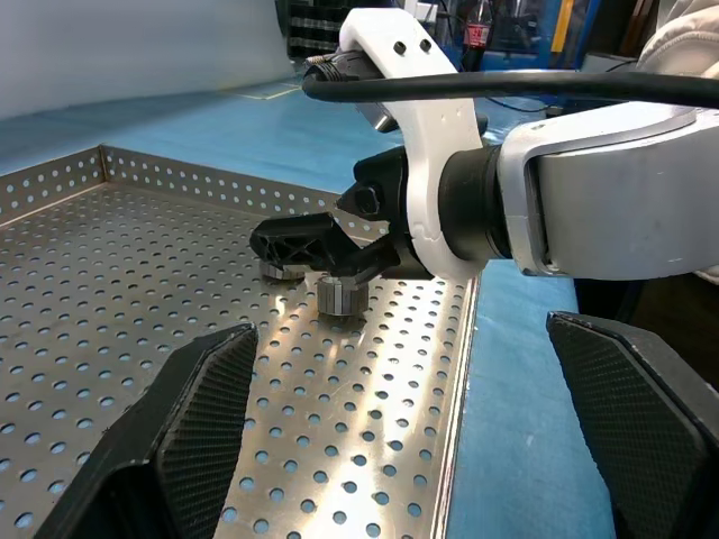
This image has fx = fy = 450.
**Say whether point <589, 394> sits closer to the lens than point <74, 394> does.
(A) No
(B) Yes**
B

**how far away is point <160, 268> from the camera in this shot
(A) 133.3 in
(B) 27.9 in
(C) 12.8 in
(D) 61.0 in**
C

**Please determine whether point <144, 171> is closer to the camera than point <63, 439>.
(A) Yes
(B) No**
B

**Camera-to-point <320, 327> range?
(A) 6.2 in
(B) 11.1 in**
B

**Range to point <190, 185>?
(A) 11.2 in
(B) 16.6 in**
B

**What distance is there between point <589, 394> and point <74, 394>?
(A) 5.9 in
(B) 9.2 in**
B

